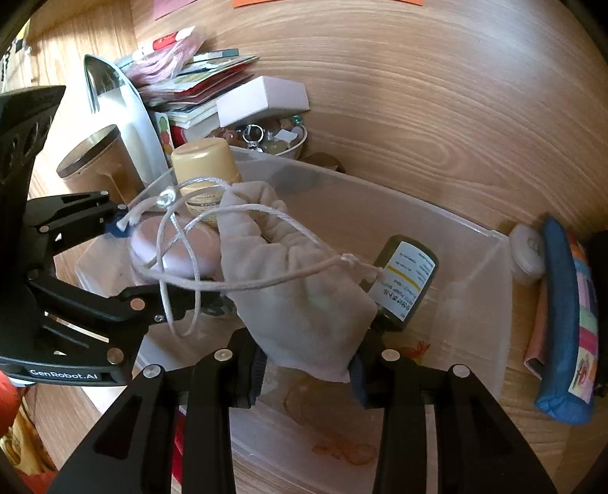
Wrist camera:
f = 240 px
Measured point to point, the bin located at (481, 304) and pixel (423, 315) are 5.3 centimetres apart.
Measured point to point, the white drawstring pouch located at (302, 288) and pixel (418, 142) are 21.3 centimetres apart.
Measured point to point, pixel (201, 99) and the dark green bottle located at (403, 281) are 23.7 centimetres apart.
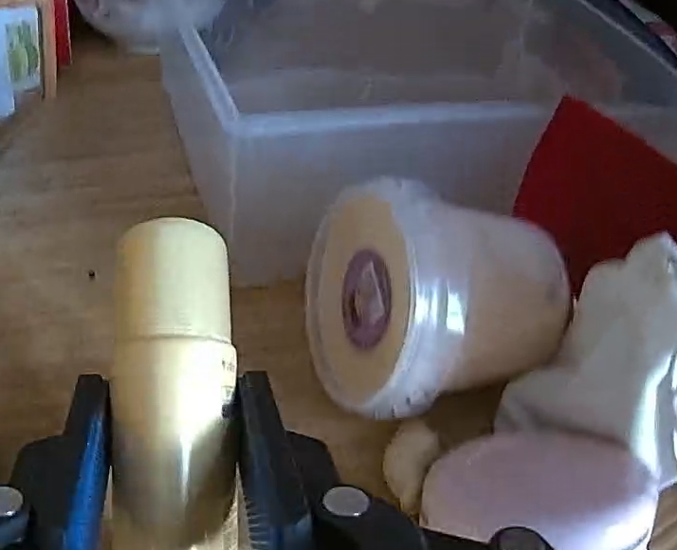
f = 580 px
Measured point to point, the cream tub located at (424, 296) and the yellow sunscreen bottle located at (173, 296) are 6.5 centimetres apart.
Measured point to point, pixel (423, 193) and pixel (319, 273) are 5.0 centimetres apart.
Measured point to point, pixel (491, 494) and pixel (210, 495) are 6.8 centimetres apart.
